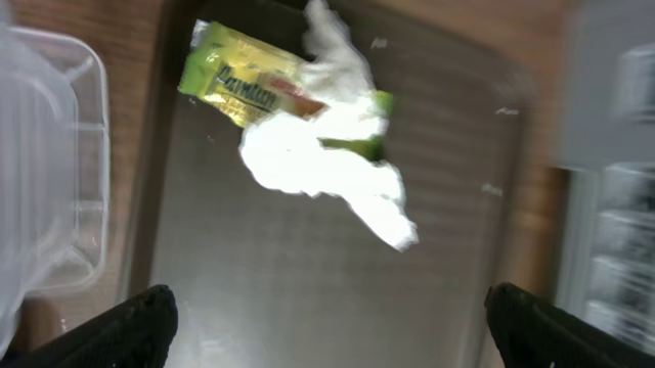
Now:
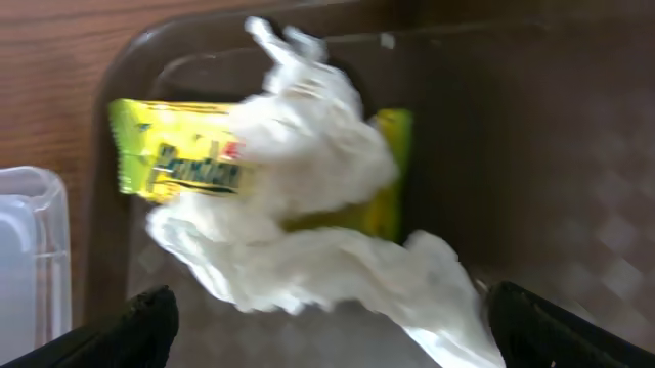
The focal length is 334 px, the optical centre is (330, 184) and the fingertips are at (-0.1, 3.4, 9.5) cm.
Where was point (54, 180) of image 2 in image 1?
[93, 58]
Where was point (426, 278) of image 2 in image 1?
[384, 183]
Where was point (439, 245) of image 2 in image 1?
[392, 168]
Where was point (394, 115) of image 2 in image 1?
[383, 93]
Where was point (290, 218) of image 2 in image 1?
[324, 139]
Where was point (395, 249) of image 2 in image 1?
[372, 165]
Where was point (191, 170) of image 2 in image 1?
[243, 89]
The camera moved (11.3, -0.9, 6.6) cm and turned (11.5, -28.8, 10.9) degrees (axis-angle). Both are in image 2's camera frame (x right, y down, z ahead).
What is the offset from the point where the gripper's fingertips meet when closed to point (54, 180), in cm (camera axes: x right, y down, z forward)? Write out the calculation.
In image 1: (93, 58)
Lens distortion: small
With the camera's turn undone = (93, 58) rotated by (-11.5, 28.8, -10.9) degrees = (287, 169)
Parallax in x = 287 − 54 = 233 px
Pixels from centre = 287 − 330 = -43 px
Depth = (focal length × move right − pixels from centre × move ahead) ÷ parallax = (334 × 11.3 − (-43) × 6.6) ÷ 233 = (3774.2 − (-283.8)) ÷ 233 = 4058 ÷ 233 = 17.4 cm
Right of the camera ≈ -14.6 cm
Down from the camera ≈ -0.2 cm
From the fingertips = (right, down, depth) − fingertips = (-14.6, -0.2, 17.4) − (-0.1, 3.4, 9.5) = (-14.5, -3.6, 7.9) cm
Is that point where the fingertips would close? no
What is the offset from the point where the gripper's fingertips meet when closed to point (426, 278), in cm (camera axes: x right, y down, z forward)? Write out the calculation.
In image 1: (384, 183)
Lens distortion: small
With the camera's turn undone = (384, 183) rotated by (-11.5, 28.8, -10.9) degrees = (599, 228)
Parallax in x = 599 − 426 = 173 px
Pixels from centre = 599 − 330 = 269 px
Depth = (focal length × move right − pixels from centre × move ahead) ÷ parallax = (334 × 11.3 − 269 × 6.6) ÷ 173 = (3774.2 − 1775.4) ÷ 173 = 1998.8 ÷ 173 = 11.6 cm
Right of the camera = (x − centre x) × depth ÷ focal length = (426 − 330) × 11.6 ÷ 334 = 3.3 cm
Down from the camera = (y − centre y) × depth ÷ focal length = (278 − 184) × 11.6 ÷ 334 = 3.3 cm
From the fingertips = (right, down, depth) − fingertips = (3.3, 3.3, 11.6) − (-0.1, 3.4, 9.5) = (3.4, -0.1, 2.1) cm
Is that point where the fingertips would close? no
